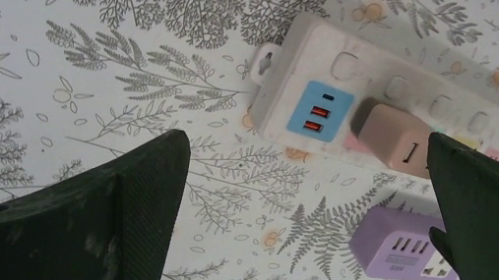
Going from the bottom of the image toward the top, which do you get to later: the blue outlet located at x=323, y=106 or the purple power strip? -> The blue outlet
Starting a slow upward pan at the bottom of the picture, which would a viewer see before the other: the purple power strip or the blue outlet? -> The purple power strip
